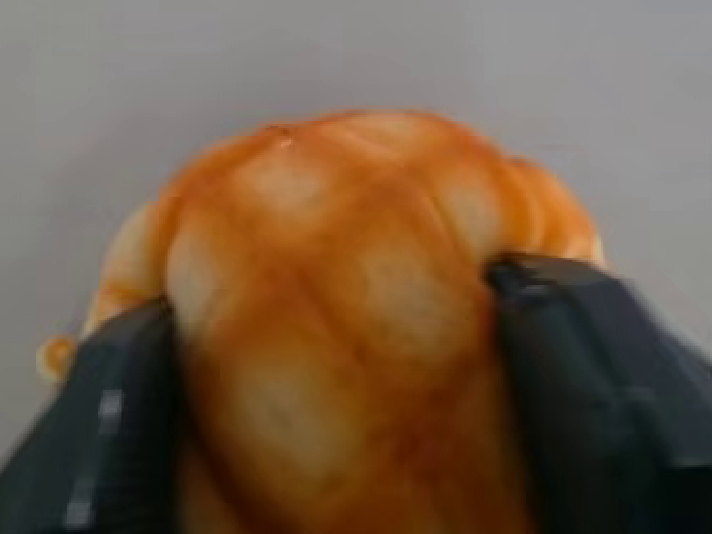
<question>depth check: the surface at (333, 259) vs the surface at (117, 131), which is farther</question>
<answer>the surface at (117, 131)</answer>
<question>Quick one: depth of the surface at (578, 280)?</question>
<answer>3.2 inches</answer>
<question>Could you estimate how far the surface at (479, 483) is from the camera?</question>
<answer>3.2 inches</answer>
<question>Any idea how far the surface at (333, 259) is from the surface at (157, 272)?</question>
<answer>1.1 inches</answer>
